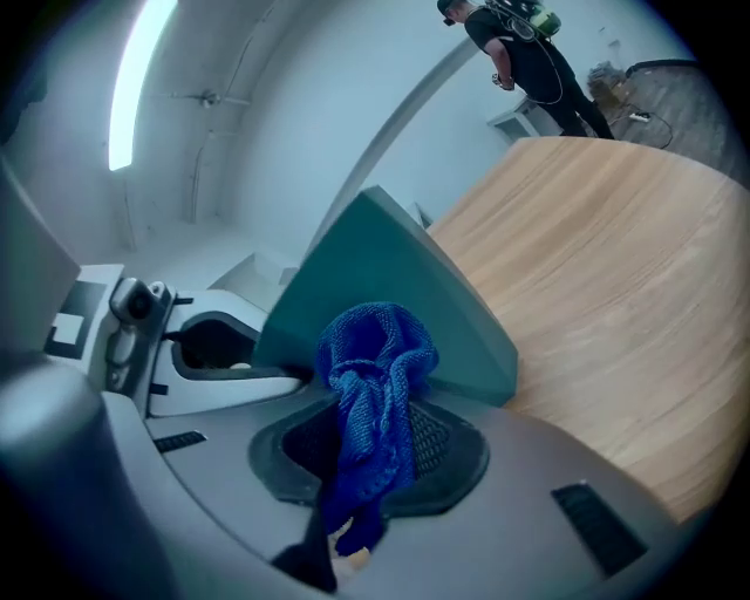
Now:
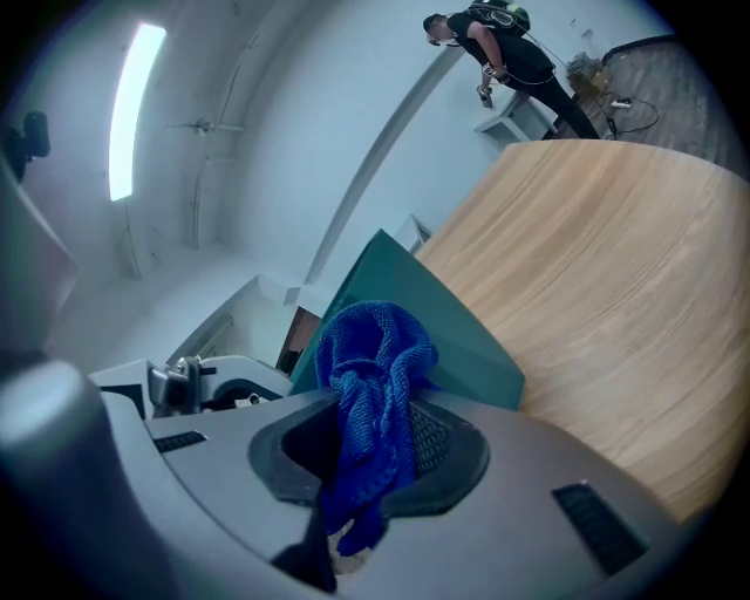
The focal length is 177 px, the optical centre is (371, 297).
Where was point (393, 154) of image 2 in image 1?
[401, 138]
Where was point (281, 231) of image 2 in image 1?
[281, 209]
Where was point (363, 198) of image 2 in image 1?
[367, 181]
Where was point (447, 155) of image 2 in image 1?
[456, 144]
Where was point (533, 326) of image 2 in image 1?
[533, 312]
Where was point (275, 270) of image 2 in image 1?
[273, 248]
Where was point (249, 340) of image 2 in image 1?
hidden
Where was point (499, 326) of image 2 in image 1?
[498, 310]
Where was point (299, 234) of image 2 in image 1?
[299, 213]
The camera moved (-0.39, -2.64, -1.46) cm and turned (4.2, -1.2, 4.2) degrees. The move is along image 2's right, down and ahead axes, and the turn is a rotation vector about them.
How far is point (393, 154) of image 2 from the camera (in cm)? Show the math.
Match in image 1: (401, 138)
Lens distortion: too large to triangulate
Depth by eye ~ 163.0 cm
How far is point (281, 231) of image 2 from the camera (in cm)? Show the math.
Match in image 1: (281, 209)
Lens distortion: too large to triangulate
Depth by eye ~ 223.1 cm
